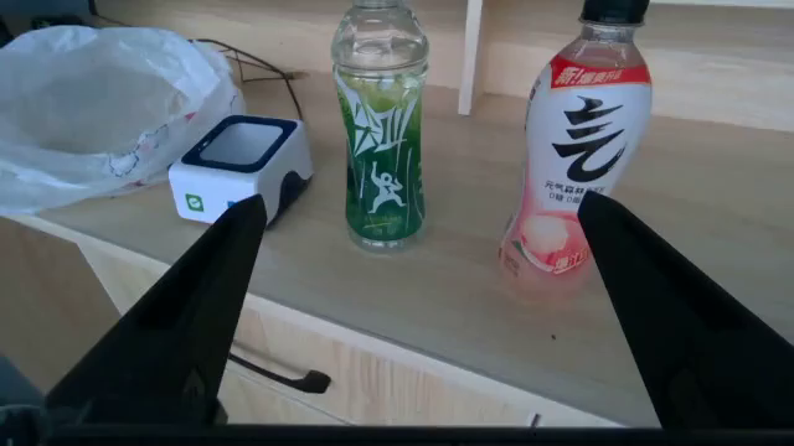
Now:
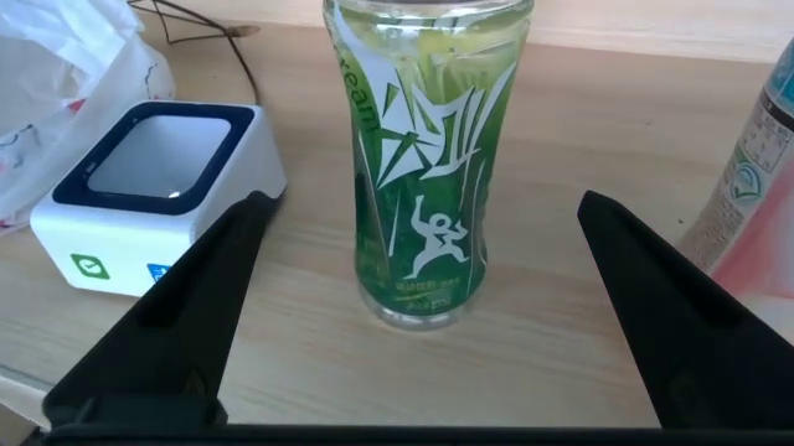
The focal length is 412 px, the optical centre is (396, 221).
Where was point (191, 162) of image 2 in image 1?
[257, 150]
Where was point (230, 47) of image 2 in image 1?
[286, 86]
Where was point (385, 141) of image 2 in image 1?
[356, 131]
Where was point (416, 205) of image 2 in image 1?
[373, 167]
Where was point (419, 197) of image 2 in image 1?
[374, 162]
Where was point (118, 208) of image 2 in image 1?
[217, 169]
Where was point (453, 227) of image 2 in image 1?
[393, 182]
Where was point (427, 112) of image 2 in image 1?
[373, 116]
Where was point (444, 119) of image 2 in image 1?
[382, 120]
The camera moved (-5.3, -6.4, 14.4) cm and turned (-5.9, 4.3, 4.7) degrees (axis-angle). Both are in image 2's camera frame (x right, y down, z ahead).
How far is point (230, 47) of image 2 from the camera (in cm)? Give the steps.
In image 1: (286, 86)
Lens distortion: small
Corrected for the turn = (286, 86) rotated by (5.9, -4.3, -4.7) degrees = (234, 45)
Disparity in x = 234 - 230 = 4 px, too small to triangulate
Depth ~ 52.2 cm
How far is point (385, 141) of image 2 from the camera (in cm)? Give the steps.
In image 1: (356, 131)
Lens distortion: small
Corrected for the turn = (356, 131) rotated by (5.9, -4.3, -4.7) degrees = (314, 89)
Disparity in x = 314 - 385 = -71 px
Pixels from centre = 314 - 396 = -82 px
Depth = (focal length * move right - pixels from centre * move ahead) / disparity = (412 * (-5.3) - (-82) * 14.4) / (-71) = (-2183.6 - (-1180.8)) / (-71) = -1002.8 / (-71) = 14.1 cm
